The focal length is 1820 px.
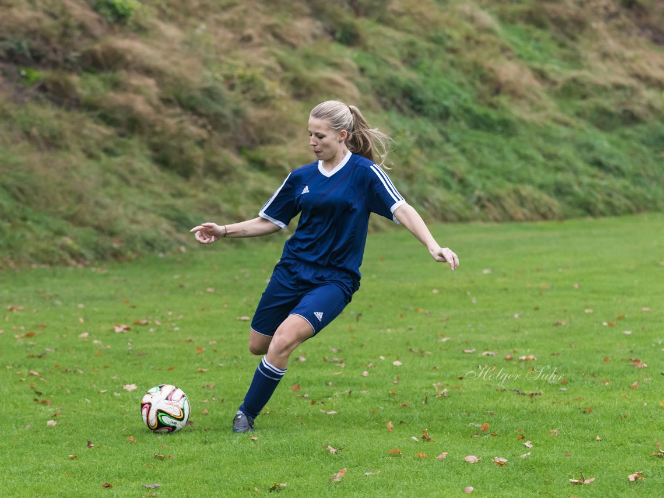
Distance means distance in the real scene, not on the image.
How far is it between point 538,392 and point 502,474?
412 centimetres

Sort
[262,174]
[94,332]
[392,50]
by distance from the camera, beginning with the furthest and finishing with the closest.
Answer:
[392,50], [262,174], [94,332]

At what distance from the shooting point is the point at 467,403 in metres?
14.4

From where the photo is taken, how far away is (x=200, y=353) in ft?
63.2

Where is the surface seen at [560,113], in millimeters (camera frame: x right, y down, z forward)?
(8032, -4764, 63957)

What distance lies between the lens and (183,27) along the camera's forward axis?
4999cm

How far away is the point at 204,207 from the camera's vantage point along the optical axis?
38.8 m

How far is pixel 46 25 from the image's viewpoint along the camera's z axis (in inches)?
1636

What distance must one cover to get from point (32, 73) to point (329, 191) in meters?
28.3

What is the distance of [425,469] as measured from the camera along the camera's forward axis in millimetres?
11134

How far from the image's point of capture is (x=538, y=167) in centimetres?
5595

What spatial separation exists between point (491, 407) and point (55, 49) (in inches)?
1154

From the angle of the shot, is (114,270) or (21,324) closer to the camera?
(21,324)

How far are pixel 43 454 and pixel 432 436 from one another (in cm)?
268

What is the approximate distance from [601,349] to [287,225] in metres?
5.98

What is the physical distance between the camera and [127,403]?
49.1 feet

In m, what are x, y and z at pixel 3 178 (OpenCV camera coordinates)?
(-6.12, -1.32, 33.92)

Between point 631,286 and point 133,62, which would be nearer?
point 631,286

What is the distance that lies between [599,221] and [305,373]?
3469 cm

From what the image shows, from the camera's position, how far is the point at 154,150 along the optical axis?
1630 inches

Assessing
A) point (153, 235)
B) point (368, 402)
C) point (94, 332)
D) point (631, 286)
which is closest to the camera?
point (368, 402)

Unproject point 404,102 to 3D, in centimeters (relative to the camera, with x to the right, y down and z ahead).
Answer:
(230, -463, 5751)

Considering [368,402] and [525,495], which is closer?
[525,495]
